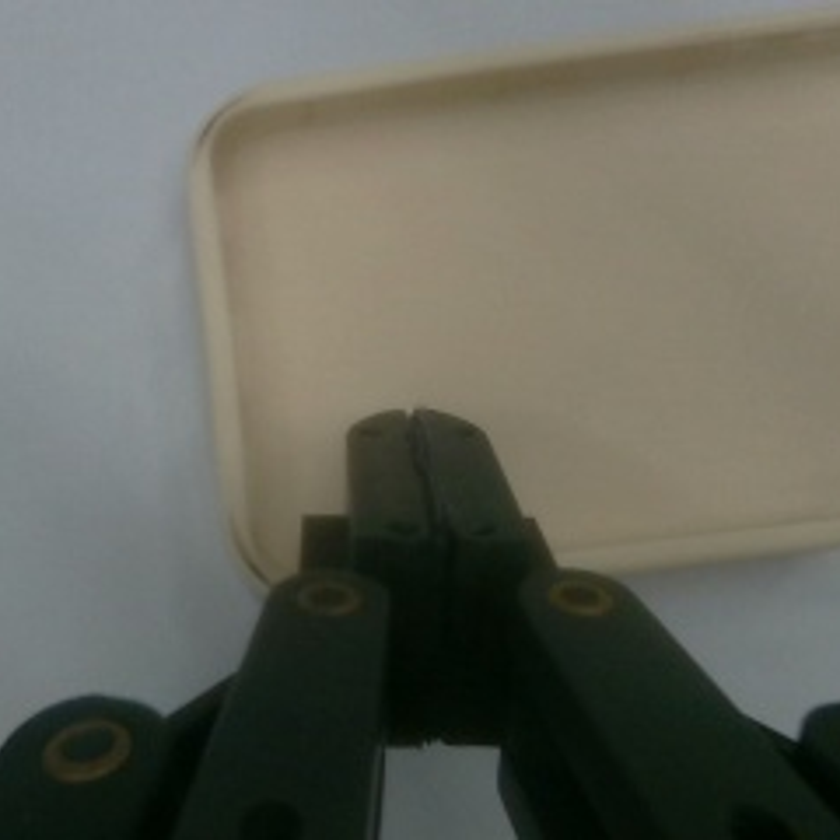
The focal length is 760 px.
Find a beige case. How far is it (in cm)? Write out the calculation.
Location: (680, 253)
Endpoints: (628, 48), (686, 563)
Span in the image = sqrt((686 - 628)^2 + (563 - 48)^2) = 518 px
Actual span ≈ 6.7 cm
Depth = focal length * actual span / span in the image = 760 * 6.7 / 518 = 9.8 cm
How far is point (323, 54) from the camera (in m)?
0.129
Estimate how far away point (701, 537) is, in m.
0.096
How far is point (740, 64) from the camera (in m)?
0.099
